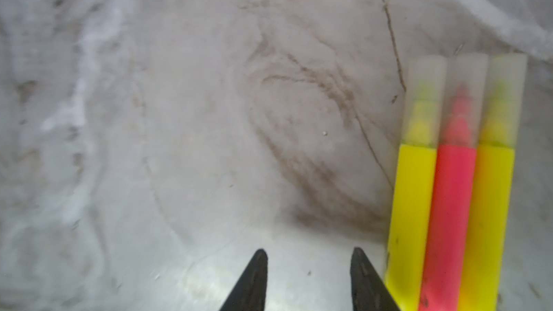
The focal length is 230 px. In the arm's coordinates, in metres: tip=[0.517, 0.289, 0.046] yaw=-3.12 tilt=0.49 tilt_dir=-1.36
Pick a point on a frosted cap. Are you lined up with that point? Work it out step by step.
Frosted cap: pixel (466, 86)
Going straight down, the gripper lands at: (310, 239)
Error right in the image: about 0.070 m
Error up in the image: about 0.068 m
Image right, in the arm's axes = (cos(yaw), sin(yaw)) = (cos(-3.12), sin(-3.12)) = (-1.000, -0.022)
Image up, in the arm's axes = (-sin(yaw), cos(yaw)) = (0.022, -1.000)
Move = error right * image right + error up * image up = 0.070 * (-1.000, -0.022) + 0.068 * (0.022, -1.000) = (-0.069, -0.070) m
Target = tip + move = (0.517, 0.289) + (-0.069, -0.070) = (0.448, 0.219) m
Length of the move = sqrt((-0.069)^2 + (-0.070)^2) = 0.098 m
Lined up (within 0.02 m)? 0.098 >= 0.02, so no
